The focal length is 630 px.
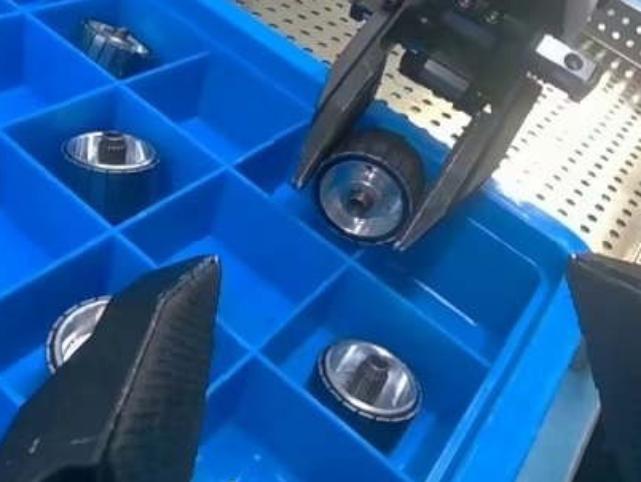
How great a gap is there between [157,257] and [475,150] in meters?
0.118

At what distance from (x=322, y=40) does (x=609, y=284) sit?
0.367 metres

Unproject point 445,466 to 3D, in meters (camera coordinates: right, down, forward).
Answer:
(0.032, 0.057, 0.160)

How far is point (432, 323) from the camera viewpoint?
0.201 meters

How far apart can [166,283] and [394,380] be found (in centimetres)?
13.3

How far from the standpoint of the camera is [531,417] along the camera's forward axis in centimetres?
16.6

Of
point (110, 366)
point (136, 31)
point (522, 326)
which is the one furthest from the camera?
point (136, 31)

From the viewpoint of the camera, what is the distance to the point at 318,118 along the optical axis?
0.732ft

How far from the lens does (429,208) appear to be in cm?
21.6

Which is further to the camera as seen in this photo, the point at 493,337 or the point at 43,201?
the point at 493,337

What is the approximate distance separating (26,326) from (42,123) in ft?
0.262

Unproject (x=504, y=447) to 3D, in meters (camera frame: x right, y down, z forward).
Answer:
(0.046, 0.051, 0.157)

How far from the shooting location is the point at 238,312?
0.227 metres

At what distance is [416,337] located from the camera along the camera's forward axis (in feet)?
0.677

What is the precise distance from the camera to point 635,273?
0.280ft

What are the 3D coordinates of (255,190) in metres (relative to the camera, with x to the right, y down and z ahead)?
(-0.024, -0.018, 0.225)

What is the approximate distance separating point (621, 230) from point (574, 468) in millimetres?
190

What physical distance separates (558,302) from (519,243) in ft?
0.105

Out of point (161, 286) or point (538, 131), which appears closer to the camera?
point (161, 286)

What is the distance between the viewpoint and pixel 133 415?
0.216ft

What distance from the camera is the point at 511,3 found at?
8.34 inches

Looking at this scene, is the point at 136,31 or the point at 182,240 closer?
the point at 182,240

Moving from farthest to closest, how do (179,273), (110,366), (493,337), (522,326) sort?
(493,337) > (522,326) > (179,273) > (110,366)
